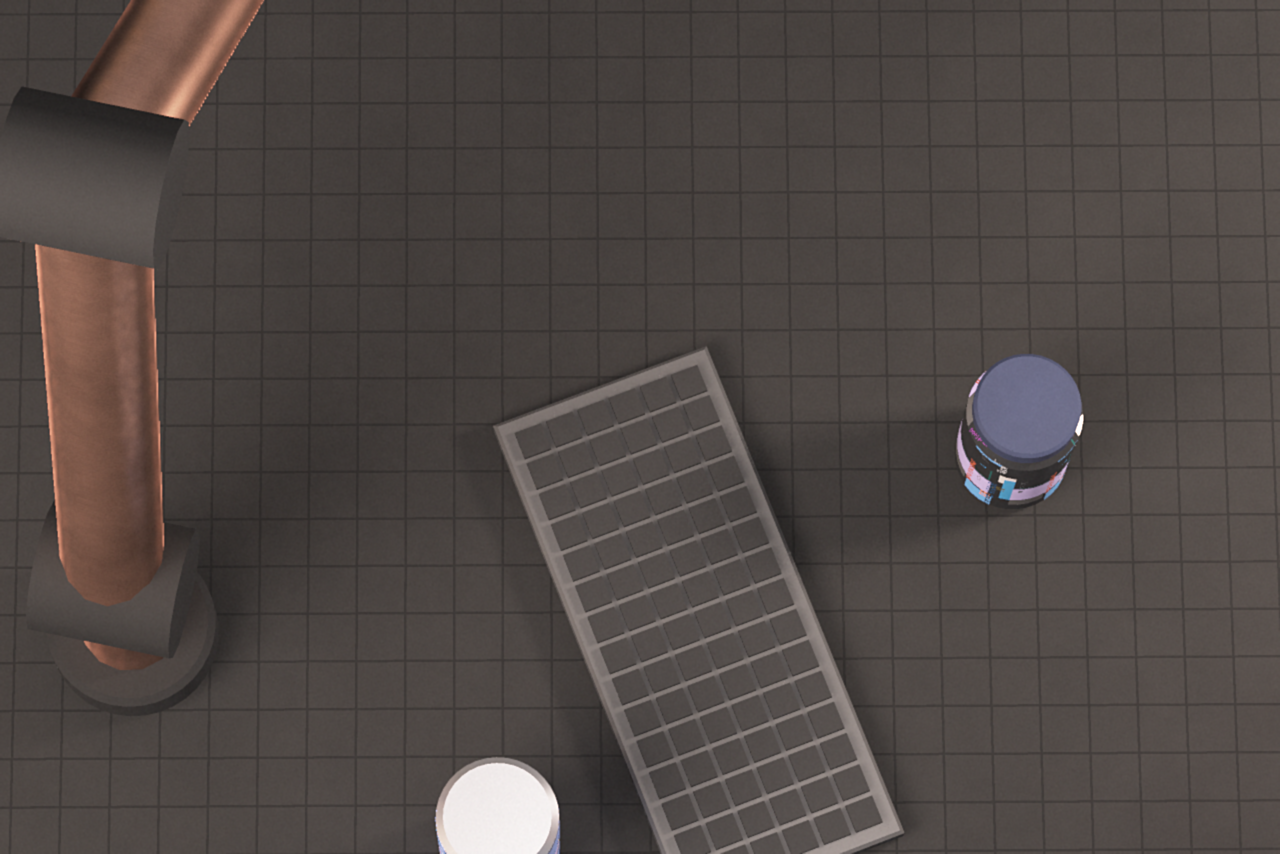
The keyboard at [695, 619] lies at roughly 9.5ft from the camera.
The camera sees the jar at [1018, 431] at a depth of 9.3ft.
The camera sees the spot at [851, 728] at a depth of 9.5ft.
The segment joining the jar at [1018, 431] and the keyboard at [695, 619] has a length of 0.7ft.
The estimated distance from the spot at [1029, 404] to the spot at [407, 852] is 1.4ft.
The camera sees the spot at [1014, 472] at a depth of 9.3ft.
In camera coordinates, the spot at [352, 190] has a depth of 9.8ft.
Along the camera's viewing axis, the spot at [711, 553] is 9.5ft out.
